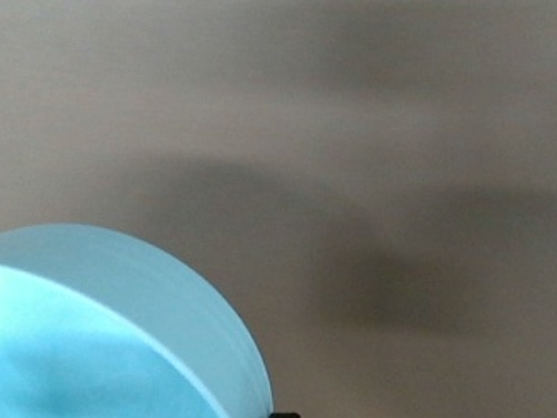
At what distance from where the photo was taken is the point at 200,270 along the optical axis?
0.943ft

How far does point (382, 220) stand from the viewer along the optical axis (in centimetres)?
24.4

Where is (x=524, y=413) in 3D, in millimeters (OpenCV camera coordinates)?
(94, 78, 240)

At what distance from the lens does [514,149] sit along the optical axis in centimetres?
21.6

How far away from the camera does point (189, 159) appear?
10.77 inches

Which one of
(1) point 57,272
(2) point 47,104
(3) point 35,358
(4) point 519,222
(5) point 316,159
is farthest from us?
(2) point 47,104

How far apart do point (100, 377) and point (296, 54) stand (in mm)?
132

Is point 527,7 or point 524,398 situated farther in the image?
point 524,398

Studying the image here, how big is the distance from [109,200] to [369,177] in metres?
0.125

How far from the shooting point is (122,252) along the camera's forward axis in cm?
15.0

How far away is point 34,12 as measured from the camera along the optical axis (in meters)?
0.287

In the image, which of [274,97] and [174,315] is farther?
[274,97]

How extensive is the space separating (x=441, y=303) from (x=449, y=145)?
0.061 m

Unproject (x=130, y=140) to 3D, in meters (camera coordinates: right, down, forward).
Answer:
(-0.064, -0.030, 0.284)

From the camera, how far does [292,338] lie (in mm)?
276

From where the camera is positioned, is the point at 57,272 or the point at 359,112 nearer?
the point at 57,272

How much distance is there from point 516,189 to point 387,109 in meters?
0.053

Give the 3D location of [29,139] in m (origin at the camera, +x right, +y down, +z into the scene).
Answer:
(-0.117, -0.033, 0.309)

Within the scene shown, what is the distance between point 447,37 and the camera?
0.216m

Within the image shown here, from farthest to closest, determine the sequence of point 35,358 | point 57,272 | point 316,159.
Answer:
point 316,159 → point 35,358 → point 57,272

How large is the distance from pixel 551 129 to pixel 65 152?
20.9 cm

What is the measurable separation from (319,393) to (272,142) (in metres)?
0.111

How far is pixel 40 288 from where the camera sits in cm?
18.3
